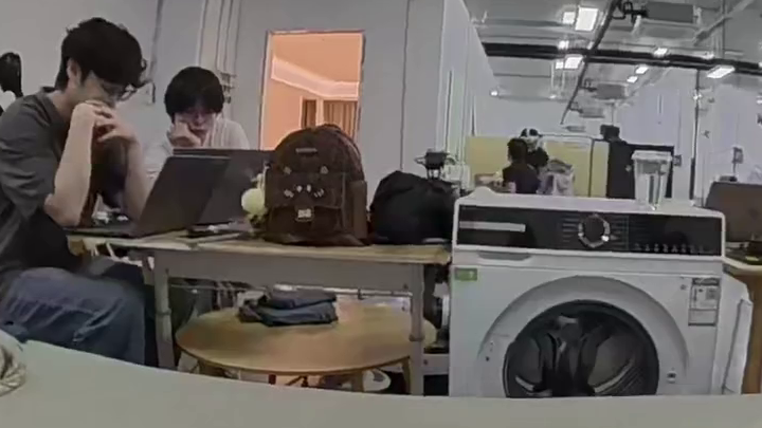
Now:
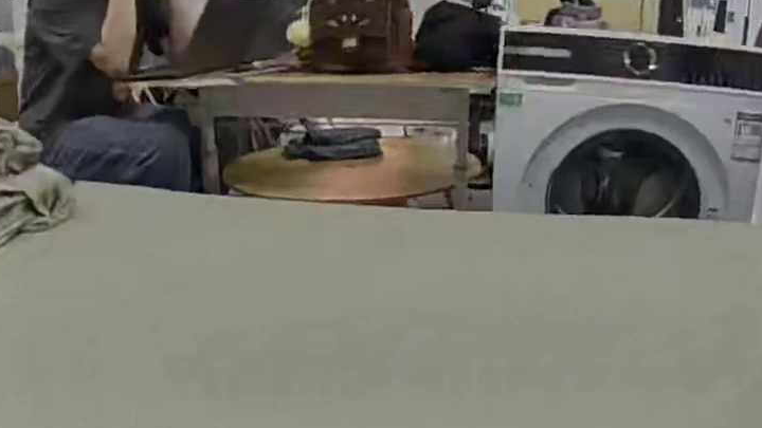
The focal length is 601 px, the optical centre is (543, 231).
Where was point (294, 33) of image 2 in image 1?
[249, 201]
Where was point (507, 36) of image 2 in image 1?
[461, 210]
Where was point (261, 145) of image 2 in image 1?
[216, 305]
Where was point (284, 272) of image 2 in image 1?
out of view
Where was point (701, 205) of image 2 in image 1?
[659, 371]
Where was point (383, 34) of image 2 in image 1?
[338, 206]
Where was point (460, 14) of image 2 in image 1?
[415, 185]
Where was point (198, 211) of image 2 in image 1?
[152, 389]
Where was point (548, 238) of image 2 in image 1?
out of view
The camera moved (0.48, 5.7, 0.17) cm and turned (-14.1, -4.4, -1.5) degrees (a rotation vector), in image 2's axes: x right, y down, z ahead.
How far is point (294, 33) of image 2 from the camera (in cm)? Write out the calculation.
Same point in image 1: (249, 201)
Lens distortion: too large to triangulate
Estimated depth ≈ 121.9 cm
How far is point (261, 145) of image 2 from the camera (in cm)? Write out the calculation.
Same point in image 1: (216, 305)
Lens distortion: too large to triangulate
Estimated depth ≈ 189.0 cm
